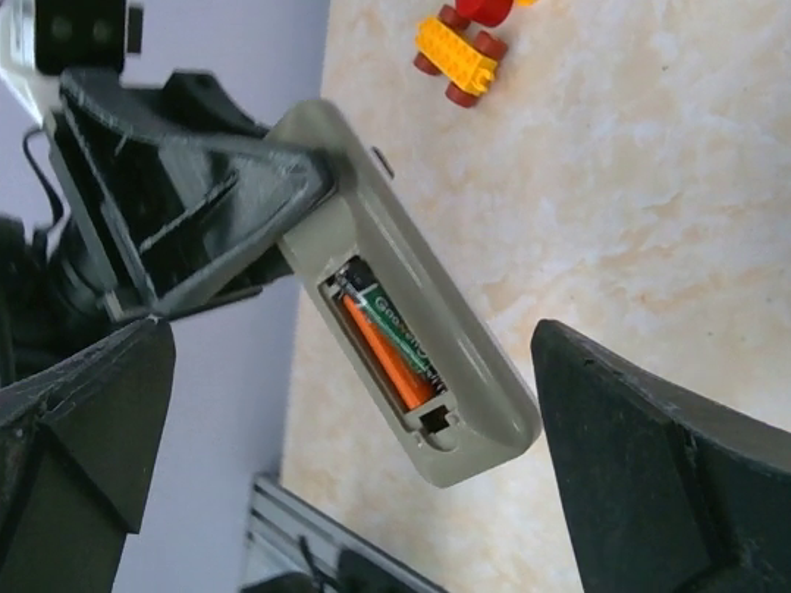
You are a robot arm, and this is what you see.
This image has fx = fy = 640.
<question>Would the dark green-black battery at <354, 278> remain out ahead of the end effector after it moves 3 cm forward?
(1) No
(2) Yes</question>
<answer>(2)</answer>
